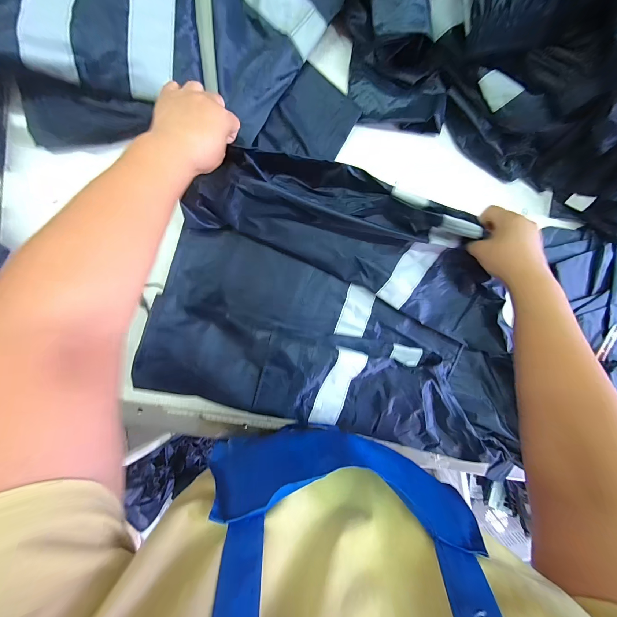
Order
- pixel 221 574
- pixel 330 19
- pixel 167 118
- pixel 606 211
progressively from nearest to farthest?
pixel 221 574 → pixel 167 118 → pixel 330 19 → pixel 606 211

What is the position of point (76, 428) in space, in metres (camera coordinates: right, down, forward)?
(-0.141, 0.073, 0.158)

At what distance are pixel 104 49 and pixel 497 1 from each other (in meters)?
0.491

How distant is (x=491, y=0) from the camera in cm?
32.0

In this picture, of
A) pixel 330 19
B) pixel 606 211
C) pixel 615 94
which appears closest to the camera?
pixel 615 94

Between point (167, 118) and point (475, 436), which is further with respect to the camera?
point (475, 436)

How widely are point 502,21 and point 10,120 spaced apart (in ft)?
2.302

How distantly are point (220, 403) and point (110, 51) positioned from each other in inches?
20.05

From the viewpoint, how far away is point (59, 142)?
38.1 cm

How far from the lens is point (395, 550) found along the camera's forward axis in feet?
0.594

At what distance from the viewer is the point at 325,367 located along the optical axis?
41.8 cm

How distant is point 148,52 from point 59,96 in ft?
0.450

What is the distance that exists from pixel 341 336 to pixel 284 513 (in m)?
0.305

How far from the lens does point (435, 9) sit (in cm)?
35.8

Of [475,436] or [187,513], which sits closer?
[187,513]

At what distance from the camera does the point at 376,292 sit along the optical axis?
1.434ft

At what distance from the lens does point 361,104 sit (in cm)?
41.2

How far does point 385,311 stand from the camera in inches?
17.98

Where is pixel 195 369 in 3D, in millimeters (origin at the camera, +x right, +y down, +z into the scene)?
(-177, 95, 405)

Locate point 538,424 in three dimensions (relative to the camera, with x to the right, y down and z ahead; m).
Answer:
(0.246, 0.125, 0.278)

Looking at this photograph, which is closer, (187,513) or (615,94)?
(187,513)

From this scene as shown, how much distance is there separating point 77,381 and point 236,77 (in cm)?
44.7

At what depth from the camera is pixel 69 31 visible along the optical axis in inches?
12.36
